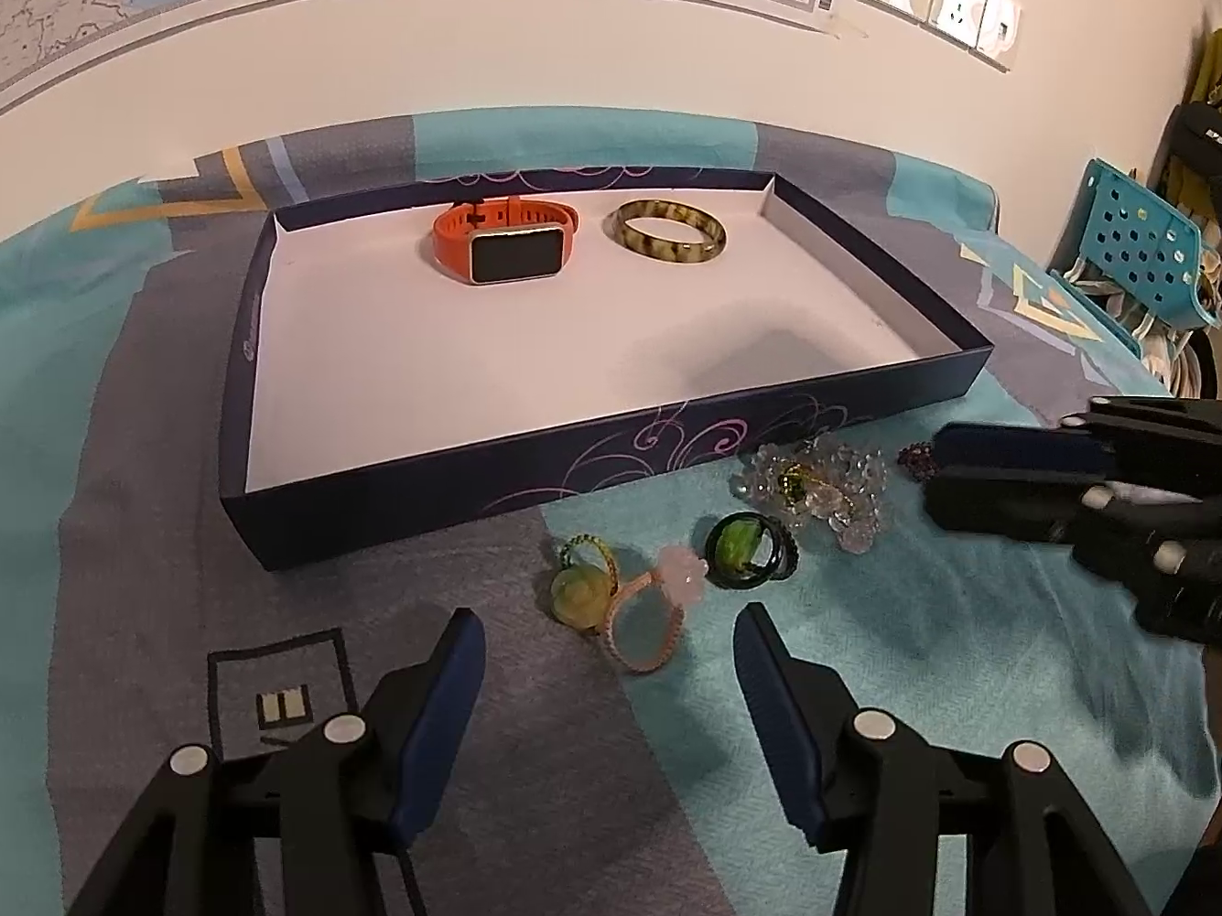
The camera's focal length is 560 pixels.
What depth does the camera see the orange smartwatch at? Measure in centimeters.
roughly 21.8 cm
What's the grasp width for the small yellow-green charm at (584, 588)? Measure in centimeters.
roughly 1.5 cm
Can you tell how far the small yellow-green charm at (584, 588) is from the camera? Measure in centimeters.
roughly 13.9 cm
